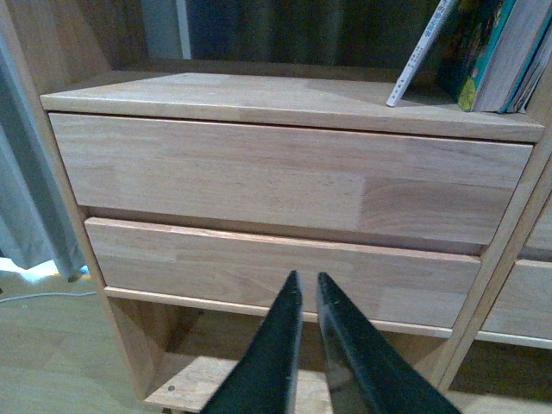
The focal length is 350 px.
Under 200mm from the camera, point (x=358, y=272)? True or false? False.
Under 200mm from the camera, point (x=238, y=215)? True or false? False.
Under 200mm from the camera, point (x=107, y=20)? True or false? False.
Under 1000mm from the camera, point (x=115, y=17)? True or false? True.
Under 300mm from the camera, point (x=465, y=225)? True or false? False.
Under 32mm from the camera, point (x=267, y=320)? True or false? False.
